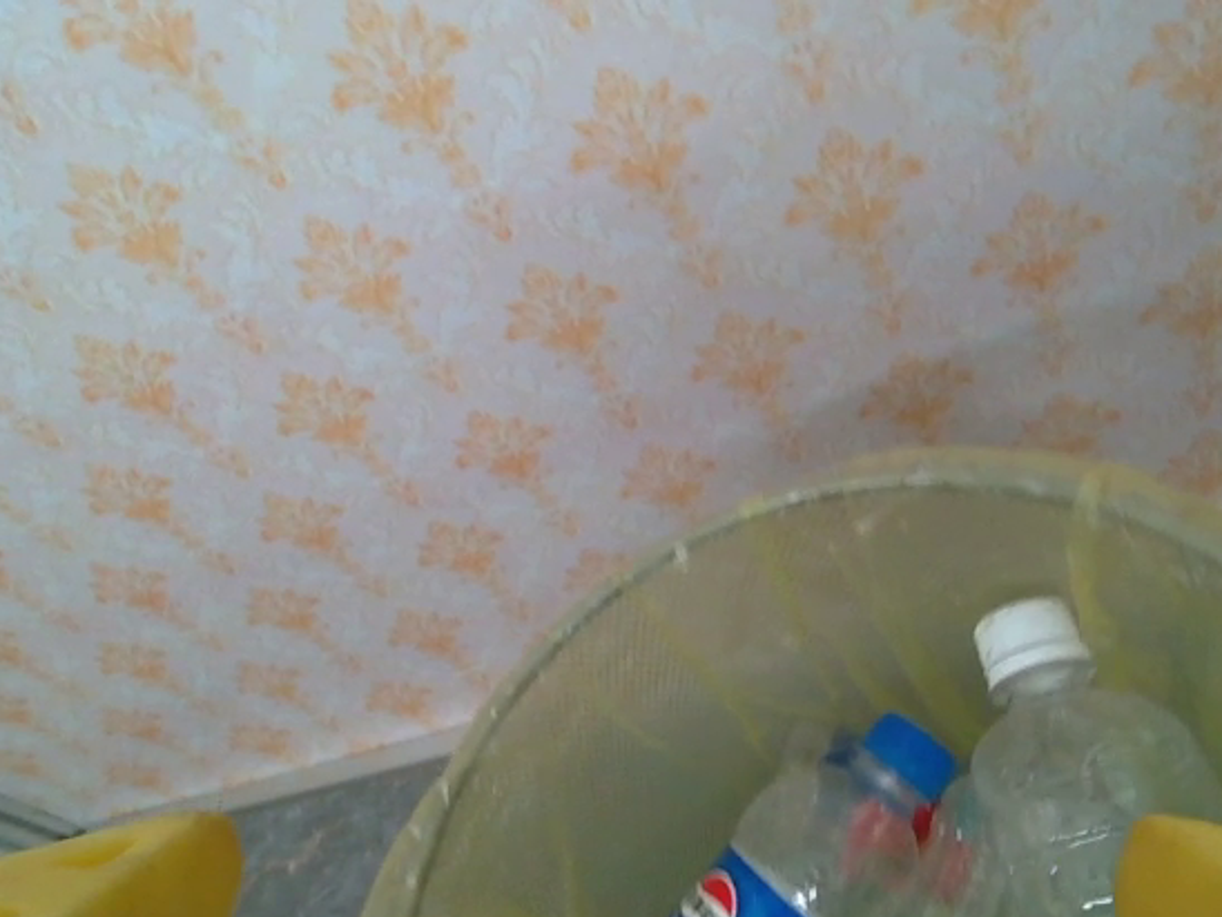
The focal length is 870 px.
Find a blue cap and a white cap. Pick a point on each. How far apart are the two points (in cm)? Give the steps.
Blue cap: pixel (895, 741), depth ≈ 29.8 cm
White cap: pixel (1029, 634), depth ≈ 27.5 cm
Difference across the image ≈ 5.4 cm
Depth difference = 29.8 - 27.5 = 2.3 cm
Total distance = √(difference across the image² + depth difference²) = √(5.4² + 2.3²) = 5.9 cm
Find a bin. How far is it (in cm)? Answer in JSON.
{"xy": [830, 603], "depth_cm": 30.5}
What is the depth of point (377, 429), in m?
0.467
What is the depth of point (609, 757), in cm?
30.9
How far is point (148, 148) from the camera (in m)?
0.349
